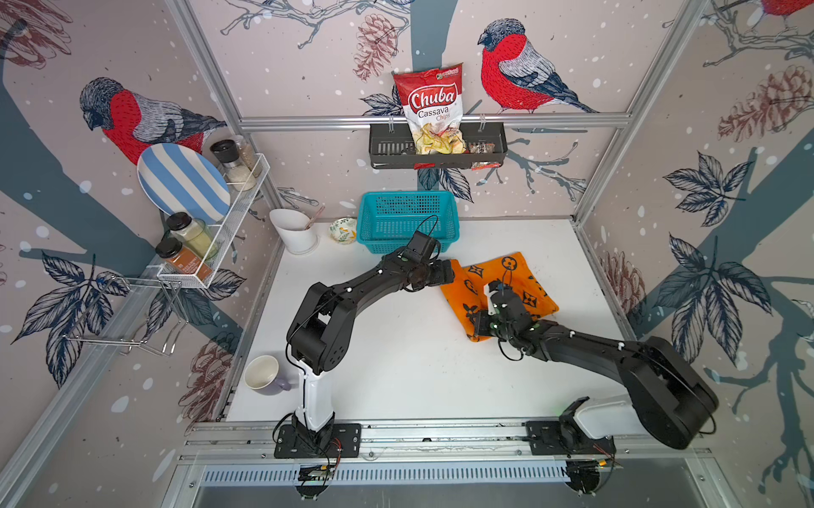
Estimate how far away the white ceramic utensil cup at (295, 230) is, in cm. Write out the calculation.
Actual size ~ 16.6 cm
Opposite edges: (284, 209), (306, 251)
Apparent size = sqrt((306 - 284)**2 + (251 - 209)**2) = 47 px
Focal length ~ 310 px
Distance from the camera = focal length * actual size / apparent size = 310 * 16.6 / 47 = 109.5 cm
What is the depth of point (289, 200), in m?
1.214
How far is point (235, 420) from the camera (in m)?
0.795
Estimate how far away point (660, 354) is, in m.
0.461
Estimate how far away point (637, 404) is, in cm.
45.6
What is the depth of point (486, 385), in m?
0.837
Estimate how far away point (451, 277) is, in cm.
84.7
